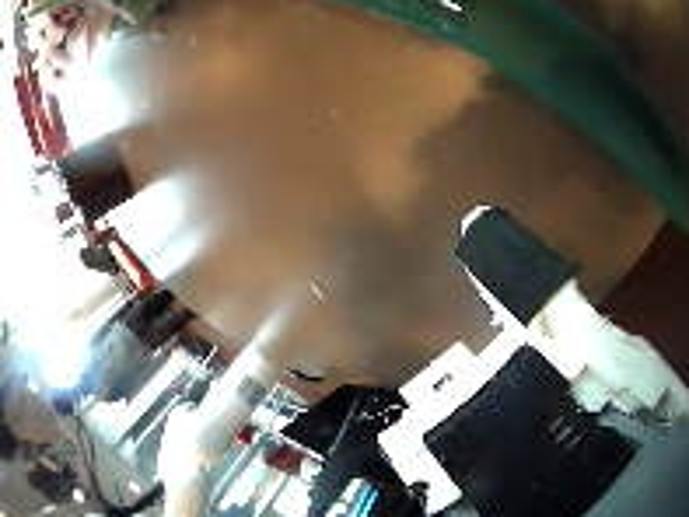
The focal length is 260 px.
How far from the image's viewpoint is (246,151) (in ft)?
0.585

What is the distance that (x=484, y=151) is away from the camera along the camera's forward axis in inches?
4.49

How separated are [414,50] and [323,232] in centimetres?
13.6

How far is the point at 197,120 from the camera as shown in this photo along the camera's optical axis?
0.179m

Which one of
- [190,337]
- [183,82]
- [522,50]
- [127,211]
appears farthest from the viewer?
[190,337]

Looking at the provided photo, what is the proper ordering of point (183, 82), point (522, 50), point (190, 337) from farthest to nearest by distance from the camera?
1. point (190, 337)
2. point (183, 82)
3. point (522, 50)

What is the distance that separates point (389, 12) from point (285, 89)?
87mm

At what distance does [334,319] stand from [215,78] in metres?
0.243

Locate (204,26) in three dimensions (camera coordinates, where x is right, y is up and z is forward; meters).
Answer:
(-0.095, 0.155, 0.120)

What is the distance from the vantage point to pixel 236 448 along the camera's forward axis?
3083 mm

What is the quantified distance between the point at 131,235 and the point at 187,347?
496.5cm

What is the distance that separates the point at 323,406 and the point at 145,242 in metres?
0.519

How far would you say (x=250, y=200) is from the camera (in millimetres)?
213

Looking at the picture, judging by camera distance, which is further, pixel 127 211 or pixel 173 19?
pixel 127 211

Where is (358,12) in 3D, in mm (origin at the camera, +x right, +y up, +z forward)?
(9, 115, 91)

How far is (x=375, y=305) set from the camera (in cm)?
22.9

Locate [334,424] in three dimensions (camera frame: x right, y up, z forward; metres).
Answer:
(-0.017, -0.347, 0.510)

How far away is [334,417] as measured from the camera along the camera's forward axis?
53.6 cm

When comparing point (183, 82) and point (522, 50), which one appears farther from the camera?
point (183, 82)

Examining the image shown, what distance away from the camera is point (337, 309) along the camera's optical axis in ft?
0.847

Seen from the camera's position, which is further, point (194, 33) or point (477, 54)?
point (194, 33)

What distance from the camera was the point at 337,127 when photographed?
0.138 meters

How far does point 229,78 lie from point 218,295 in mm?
327
